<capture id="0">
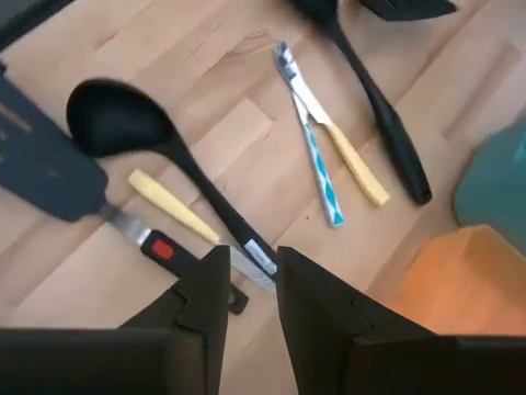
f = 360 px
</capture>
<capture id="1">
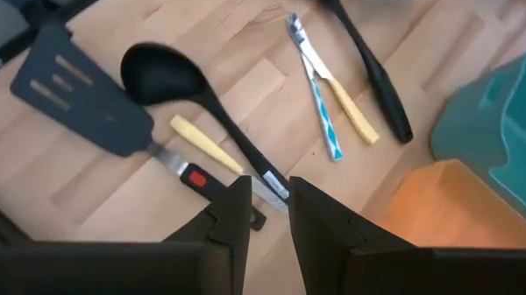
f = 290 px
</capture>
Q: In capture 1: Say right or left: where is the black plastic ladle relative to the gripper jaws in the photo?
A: left
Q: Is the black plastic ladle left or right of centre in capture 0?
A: left
